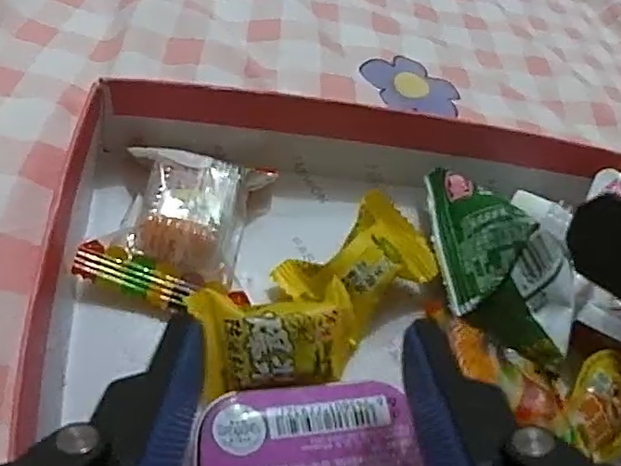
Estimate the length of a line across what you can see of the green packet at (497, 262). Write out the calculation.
Actual size: about 3.6 cm
Endpoints: (464, 318), (527, 214)
Apparent size = sqrt((527 - 464)^2 + (318 - 214)^2) = 122 px
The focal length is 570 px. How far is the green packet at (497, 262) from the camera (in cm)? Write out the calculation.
Distance = focal length * actual size / apparent size = 570 * 3.6 / 122 = 16.8 cm
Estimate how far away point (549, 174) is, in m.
0.214
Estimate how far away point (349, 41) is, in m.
0.283
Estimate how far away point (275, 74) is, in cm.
24.1
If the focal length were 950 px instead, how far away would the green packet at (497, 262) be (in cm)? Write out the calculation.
Distance = focal length * actual size / apparent size = 950 * 3.6 / 122 = 28.0 cm
